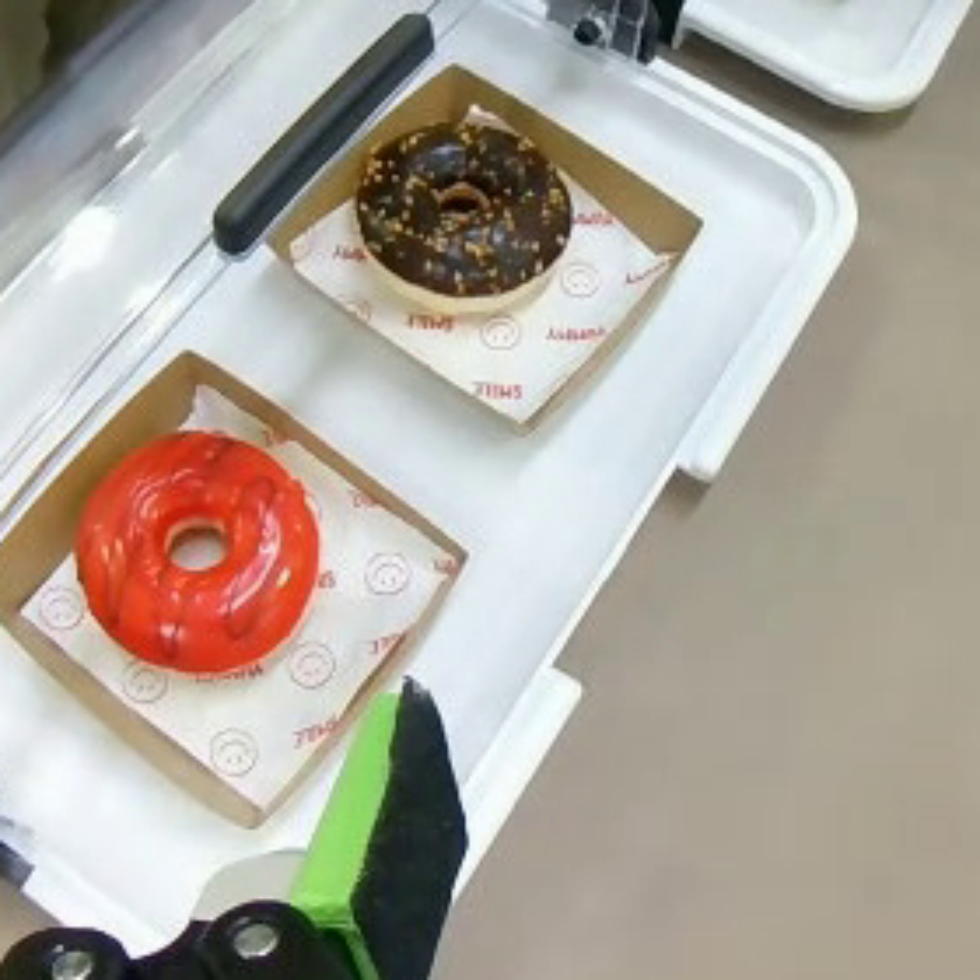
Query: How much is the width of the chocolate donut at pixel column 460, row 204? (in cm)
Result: 9.1 cm
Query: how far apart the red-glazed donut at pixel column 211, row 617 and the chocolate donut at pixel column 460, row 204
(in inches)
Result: 7.9 in
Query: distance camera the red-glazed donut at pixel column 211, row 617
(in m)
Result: 0.421 m
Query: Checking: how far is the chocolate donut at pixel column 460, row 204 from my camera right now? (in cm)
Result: 52.9 cm
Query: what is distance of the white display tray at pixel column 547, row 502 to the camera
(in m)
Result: 0.502 m
